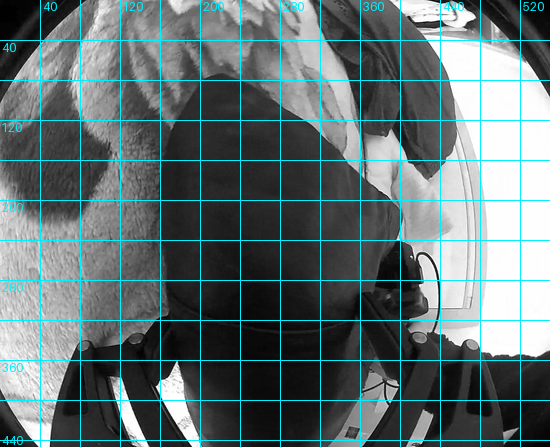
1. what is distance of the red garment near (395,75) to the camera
Approximately 37.4 centimetres.
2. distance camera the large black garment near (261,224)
Around 8.1 centimetres.
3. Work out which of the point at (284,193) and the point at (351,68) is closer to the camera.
The point at (284,193) is nearer the lens.
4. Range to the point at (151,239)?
Maybe 11.3 centimetres.
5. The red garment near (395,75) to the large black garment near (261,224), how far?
That's roughly 62.1 centimetres.
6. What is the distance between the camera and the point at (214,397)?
About 7.0 centimetres.
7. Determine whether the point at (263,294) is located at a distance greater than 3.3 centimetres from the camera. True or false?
True
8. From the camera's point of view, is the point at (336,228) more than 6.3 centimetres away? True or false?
True
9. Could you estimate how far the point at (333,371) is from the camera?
The camera is 8.5 centimetres from the point at (333,371).
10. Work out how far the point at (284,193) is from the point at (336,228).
Close to 3.0 centimetres.
